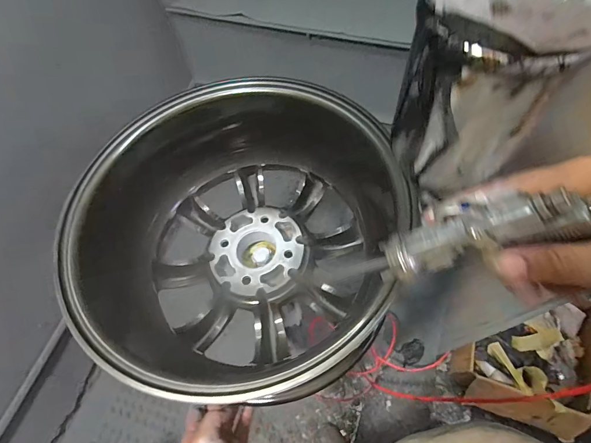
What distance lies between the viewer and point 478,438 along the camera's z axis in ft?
1.129

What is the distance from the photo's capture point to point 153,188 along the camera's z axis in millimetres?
550

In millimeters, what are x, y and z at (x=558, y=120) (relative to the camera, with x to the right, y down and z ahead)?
(511, -196, 678)

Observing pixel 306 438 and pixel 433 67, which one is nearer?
pixel 433 67

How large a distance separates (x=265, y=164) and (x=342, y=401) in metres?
0.994

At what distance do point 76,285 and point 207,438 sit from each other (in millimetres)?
223

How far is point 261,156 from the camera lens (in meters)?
0.601

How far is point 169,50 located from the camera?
1217 mm

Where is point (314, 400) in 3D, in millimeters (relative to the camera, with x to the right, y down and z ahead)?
(69, 637, 1250)

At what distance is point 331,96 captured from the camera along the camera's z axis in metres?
0.470

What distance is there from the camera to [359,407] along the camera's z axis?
4.019ft

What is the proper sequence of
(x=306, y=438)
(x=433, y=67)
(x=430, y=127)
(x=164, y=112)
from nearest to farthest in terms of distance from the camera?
(x=433, y=67) → (x=430, y=127) → (x=164, y=112) → (x=306, y=438)

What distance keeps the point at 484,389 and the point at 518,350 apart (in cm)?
16.1

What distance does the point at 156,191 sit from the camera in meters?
0.554

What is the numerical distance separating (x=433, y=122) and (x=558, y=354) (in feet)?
4.162

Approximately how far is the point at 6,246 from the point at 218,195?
81.0 centimetres

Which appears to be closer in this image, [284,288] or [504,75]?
[504,75]

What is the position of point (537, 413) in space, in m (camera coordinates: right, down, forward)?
(0.718, 0.569, 1.038)

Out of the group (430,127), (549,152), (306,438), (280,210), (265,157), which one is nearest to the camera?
(430,127)

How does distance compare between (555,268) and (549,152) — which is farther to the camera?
(549,152)

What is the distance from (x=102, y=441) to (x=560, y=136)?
164.5cm

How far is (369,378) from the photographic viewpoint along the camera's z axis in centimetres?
127.2

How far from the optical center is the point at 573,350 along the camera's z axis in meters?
1.093
